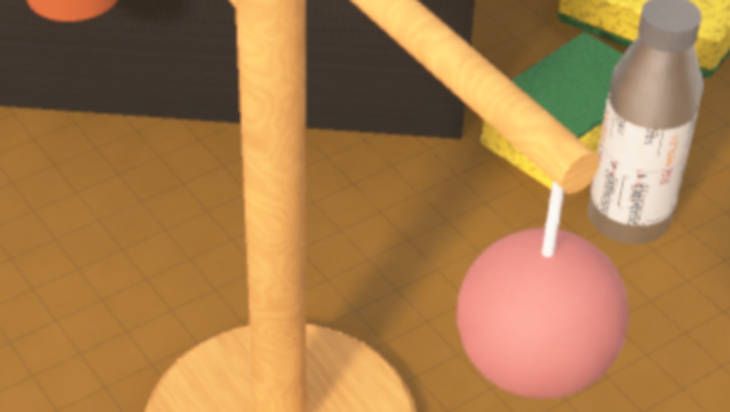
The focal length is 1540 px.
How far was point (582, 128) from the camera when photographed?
2.875 feet

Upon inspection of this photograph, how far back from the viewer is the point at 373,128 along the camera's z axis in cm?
92.2

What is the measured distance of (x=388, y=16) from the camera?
0.488 m

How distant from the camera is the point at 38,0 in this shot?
0.765 meters

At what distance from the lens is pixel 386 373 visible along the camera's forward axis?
30.50 inches

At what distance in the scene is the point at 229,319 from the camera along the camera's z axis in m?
0.816

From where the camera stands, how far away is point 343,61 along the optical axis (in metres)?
0.888

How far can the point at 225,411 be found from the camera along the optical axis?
2.476 ft

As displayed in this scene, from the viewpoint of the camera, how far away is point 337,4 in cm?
86.1
